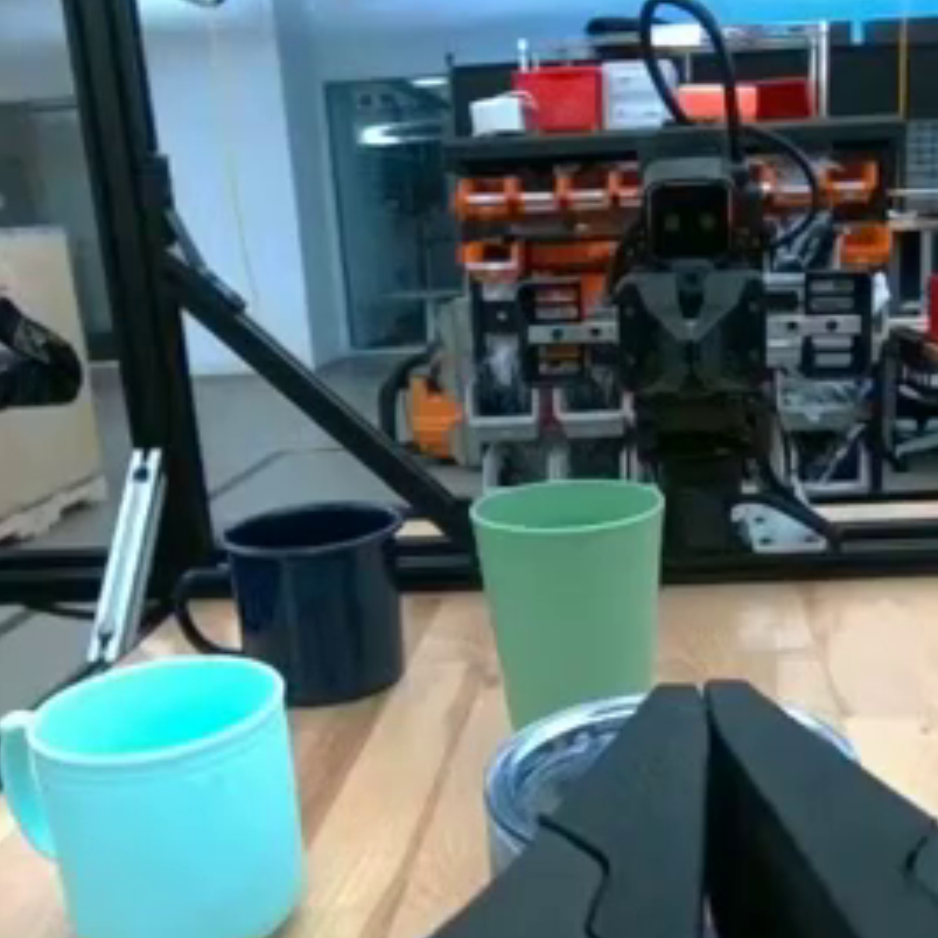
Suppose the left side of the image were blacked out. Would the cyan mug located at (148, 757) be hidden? yes
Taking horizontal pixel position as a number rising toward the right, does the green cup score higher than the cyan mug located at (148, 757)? yes
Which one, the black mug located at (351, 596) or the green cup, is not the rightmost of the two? the black mug
